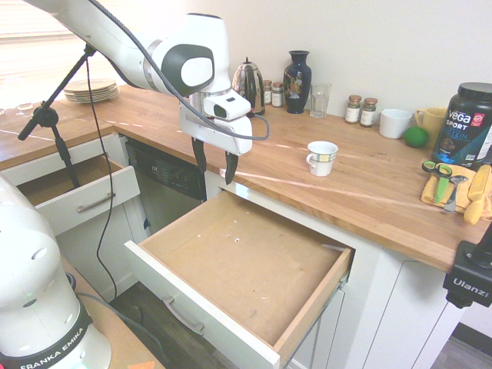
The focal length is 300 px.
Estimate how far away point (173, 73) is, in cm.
48.5
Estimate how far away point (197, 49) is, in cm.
50.1
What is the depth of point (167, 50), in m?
0.481
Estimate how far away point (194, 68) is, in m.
0.502
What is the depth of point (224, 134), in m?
0.630
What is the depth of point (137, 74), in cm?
53.0
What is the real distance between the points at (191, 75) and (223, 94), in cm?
10.3
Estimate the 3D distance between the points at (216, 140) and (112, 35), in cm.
26.8
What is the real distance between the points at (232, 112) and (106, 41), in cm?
24.0
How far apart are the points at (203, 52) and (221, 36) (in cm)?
6.5
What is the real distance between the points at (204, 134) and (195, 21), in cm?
23.0
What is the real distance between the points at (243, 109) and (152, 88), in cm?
17.3
